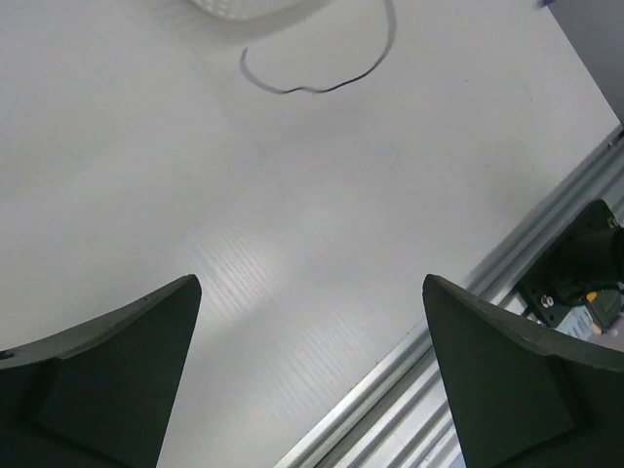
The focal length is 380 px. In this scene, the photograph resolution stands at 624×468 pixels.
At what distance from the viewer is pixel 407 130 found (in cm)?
43.7

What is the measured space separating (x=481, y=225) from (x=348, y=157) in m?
0.18

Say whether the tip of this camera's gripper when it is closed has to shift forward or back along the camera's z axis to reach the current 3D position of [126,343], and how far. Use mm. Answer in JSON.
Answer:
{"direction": "back", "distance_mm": 56}

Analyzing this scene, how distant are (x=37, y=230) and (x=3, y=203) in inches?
1.25

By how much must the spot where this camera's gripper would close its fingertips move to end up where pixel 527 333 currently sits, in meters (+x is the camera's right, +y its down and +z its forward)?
(0.051, 0.005, -0.061)

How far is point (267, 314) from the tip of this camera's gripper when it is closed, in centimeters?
21.1

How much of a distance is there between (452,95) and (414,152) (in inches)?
4.05

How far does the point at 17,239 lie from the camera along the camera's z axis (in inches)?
11.60

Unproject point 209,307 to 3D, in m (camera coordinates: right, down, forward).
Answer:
(-0.092, 0.059, 0.334)

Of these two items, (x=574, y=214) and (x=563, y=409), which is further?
(x=574, y=214)

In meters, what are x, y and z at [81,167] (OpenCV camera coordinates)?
(-0.196, -0.061, 0.318)

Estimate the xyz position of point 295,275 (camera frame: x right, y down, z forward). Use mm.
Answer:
(-18, 34, 365)

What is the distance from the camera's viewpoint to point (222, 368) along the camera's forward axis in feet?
1.08

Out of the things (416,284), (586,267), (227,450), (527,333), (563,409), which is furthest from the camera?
(586,267)

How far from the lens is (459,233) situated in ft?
1.44

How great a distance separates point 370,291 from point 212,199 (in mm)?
178

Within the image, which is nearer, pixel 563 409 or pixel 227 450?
pixel 563 409

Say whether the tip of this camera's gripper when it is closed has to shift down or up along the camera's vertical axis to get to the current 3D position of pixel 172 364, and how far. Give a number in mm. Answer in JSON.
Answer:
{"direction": "down", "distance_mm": 23}

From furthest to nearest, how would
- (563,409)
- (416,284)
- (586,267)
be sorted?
(586,267) → (416,284) → (563,409)

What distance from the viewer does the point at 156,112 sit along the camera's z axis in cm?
34.6

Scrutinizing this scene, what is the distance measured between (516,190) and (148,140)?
42.6cm

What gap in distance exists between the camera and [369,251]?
0.40 metres

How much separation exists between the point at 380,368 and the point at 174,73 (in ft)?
1.14

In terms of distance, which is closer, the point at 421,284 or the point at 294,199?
the point at 294,199

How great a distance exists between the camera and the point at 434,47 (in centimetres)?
47.2

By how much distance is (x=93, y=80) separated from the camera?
1.092ft

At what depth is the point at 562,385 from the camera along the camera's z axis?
6.7cm
